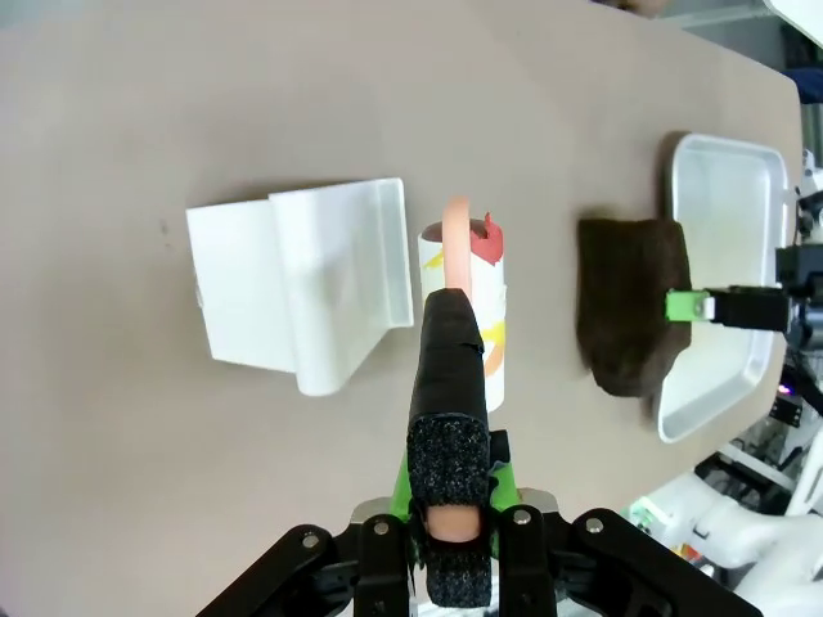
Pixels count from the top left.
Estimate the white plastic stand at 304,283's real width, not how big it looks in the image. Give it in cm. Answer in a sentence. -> From the image, the width of the white plastic stand at 304,283 is estimated at 14.5 centimetres.
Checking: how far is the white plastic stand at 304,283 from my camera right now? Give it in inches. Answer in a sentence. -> The white plastic stand at 304,283 lies at roughly 9.1 inches from the camera.
